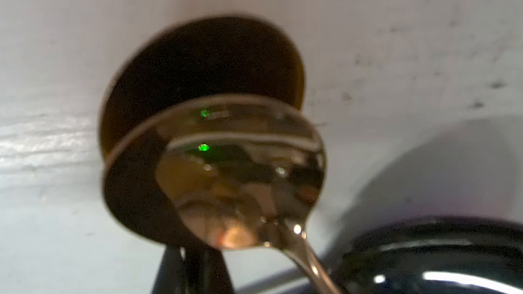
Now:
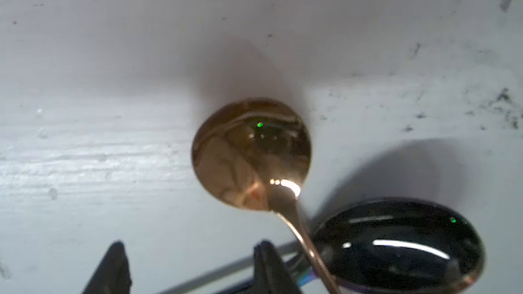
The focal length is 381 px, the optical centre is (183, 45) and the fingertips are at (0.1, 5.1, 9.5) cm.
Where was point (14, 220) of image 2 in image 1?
out of view
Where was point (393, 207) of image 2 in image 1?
[453, 231]
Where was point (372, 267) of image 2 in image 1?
out of view
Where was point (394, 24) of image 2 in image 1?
out of view
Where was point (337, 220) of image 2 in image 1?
[365, 243]
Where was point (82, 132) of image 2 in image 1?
out of view
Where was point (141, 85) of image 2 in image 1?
[66, 66]
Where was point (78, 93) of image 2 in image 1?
out of view
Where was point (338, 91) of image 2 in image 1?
[369, 56]
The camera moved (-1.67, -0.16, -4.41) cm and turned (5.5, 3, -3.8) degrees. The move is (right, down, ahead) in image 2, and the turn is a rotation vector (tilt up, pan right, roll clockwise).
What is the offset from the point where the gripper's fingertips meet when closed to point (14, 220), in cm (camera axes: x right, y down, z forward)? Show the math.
Same point in image 1: out of view, so can't triangulate
Estimated depth ~ 13.8 cm
Right of the camera ~ -6.1 cm
Down from the camera ~ 5.9 cm
Offset = (right, down, depth) - fingertips = (-6.1, 5.9, 13.8) - (0.1, 5.1, 9.5) = (-6.2, 0.8, 4.3) cm
Between the fingers? no
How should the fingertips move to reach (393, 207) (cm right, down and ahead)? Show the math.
Same point in image 1: (453, 231)
Lens distortion: small
Corrected for the turn = (453, 231) rotated by (-5.5, -3, 3.8) degrees = (424, 289)
Shift in y = 289 - 207 = 82 px
Pixels from centre = 289 - 45 = 244 px
Depth = (focal length * move down - pixels from centre * move ahead) / shift = (381 * (-0.16) - 244 * (-4.41)) / 82 = (-60.96 - (-1076.04)) / 82 = 1015.08 / 82 = 12.4 cm
Right of the camera ~ 6.9 cm
Down from the camera ~ 4.9 cm
Offset = (right, down, depth) - fingertips = (6.9, 4.9, 12.4) - (0.1, 5.1, 9.5) = (6.8, -0.2, 2.9) cm
Between the fingers? no
